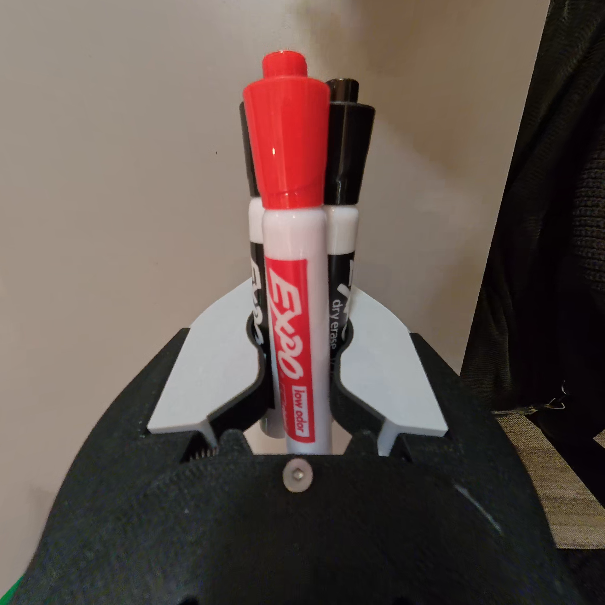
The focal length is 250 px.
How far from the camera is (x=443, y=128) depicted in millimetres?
141

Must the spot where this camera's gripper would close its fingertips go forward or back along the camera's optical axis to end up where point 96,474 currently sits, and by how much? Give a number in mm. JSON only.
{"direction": "back", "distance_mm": 91}

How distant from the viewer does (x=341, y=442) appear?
0.651ft

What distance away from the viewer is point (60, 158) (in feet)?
0.484

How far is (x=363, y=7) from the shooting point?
12.7 centimetres

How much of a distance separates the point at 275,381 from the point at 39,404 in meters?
0.222

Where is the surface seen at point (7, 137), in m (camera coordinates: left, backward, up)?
(0.168, -0.145, 0.094)

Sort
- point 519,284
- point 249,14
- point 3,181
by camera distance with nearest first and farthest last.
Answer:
1. point 249,14
2. point 3,181
3. point 519,284

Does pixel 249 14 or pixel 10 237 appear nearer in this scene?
pixel 249 14

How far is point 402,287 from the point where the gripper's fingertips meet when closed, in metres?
0.070

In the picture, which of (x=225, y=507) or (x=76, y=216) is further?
(x=76, y=216)

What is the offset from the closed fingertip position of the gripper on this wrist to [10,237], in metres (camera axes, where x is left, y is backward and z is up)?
(0.182, -0.015, 0.032)

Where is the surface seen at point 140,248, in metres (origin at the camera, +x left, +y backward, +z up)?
(0.103, -0.161, 0.034)

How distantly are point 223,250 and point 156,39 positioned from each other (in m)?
0.111

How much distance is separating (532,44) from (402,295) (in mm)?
143

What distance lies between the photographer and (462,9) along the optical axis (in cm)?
12.7

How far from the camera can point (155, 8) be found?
5.06 inches

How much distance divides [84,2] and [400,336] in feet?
0.727

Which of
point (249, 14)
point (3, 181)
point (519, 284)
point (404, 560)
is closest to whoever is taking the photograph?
point (404, 560)

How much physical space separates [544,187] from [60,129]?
32.5 cm

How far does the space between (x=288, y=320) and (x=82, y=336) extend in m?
0.186

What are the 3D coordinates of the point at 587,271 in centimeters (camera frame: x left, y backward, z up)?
(-18.3, -16.3, 2.0)

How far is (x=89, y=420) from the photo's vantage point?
7.71 inches

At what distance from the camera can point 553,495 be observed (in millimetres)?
1132

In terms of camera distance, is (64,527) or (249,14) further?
(249,14)

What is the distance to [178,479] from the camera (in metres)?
0.049

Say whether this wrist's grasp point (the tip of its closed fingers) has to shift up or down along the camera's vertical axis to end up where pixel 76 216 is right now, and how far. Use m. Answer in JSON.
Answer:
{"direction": "up", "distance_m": 0.044}
